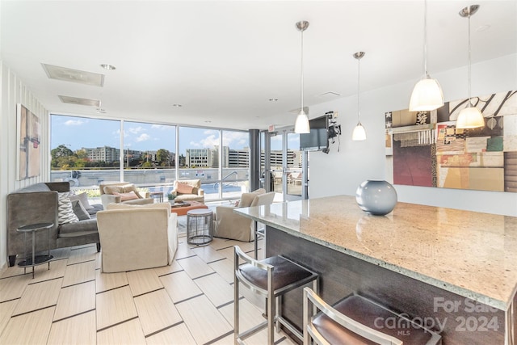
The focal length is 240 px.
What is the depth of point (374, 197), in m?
1.74
